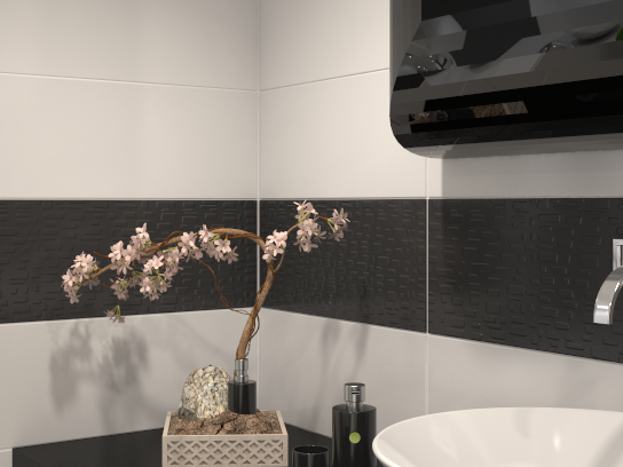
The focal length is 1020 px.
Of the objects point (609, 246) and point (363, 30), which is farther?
point (363, 30)

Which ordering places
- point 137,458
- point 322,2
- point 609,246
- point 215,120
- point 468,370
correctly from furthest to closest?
point 215,120 → point 322,2 → point 137,458 → point 468,370 → point 609,246

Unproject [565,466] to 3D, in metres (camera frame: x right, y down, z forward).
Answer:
(0.39, 0.36, 1.61)

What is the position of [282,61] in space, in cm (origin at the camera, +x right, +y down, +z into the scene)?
(-7, -43, 253)

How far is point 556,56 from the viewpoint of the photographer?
4.99 ft

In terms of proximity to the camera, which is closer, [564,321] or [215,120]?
[564,321]

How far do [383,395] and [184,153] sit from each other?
0.77 metres

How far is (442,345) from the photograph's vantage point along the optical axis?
2076mm

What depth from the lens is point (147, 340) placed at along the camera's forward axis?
8.03ft

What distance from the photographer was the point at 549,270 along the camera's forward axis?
1847 millimetres

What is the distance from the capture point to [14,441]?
226cm

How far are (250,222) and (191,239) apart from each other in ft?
1.39

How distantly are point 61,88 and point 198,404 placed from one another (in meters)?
0.78

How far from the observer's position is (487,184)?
1965 millimetres

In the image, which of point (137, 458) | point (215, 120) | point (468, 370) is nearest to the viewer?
point (468, 370)

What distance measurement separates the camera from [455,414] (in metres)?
1.64

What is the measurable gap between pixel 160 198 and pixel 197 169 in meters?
0.12

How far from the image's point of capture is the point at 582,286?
5.86 ft

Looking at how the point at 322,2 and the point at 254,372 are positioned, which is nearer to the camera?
the point at 322,2

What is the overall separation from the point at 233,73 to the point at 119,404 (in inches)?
34.2

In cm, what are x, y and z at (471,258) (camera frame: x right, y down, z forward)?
(31, 5, 200)

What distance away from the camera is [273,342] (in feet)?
8.48

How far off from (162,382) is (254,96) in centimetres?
76
